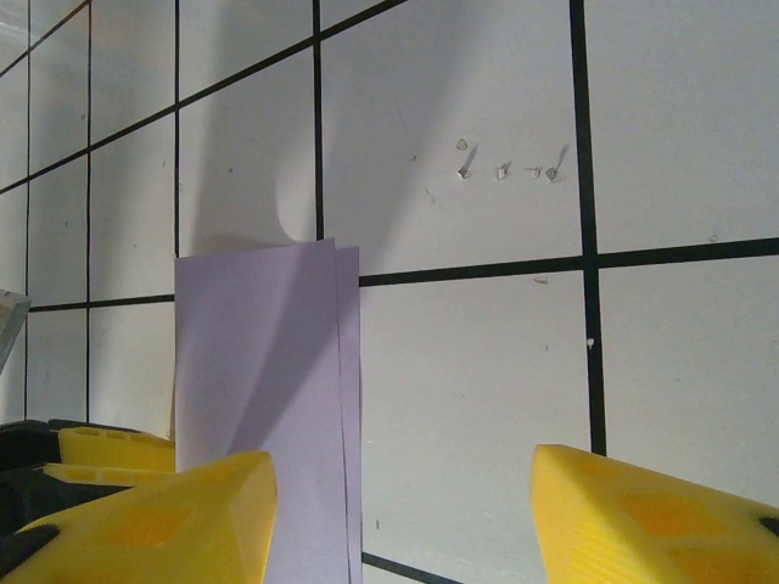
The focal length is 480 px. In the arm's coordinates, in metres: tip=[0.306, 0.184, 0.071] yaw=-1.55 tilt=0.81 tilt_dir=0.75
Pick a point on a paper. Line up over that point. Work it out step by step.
Paper: pixel (265, 380)
Where the gripper would land: (516, 428)
Gap right in the image ≈ -0.109 m
Gap up in the image ≈ 0.012 m
Image right, in the arm's axes = (cos(yaw), sin(yaw)) = (cos(-1.55), sin(-1.55)) = (0.021, -1.000)
Image up, in the arm's axes = (-sin(yaw), cos(yaw)) = (1.000, 0.021)
Move = gap right × image right + gap up × image up = -0.109 × (0.021, -1.000) + 0.012 × (1.000, 0.021) = (0.010, 0.109) m
New position = tip + move = (0.306, 0.184) + (0.010, 0.109) = (0.316, 0.293) m
Length of the move = √(0.010² + 0.109²) = 0.109 m
Lined up to begin with (within 0.02 m)? 0.109 ≥ 0.02, so no
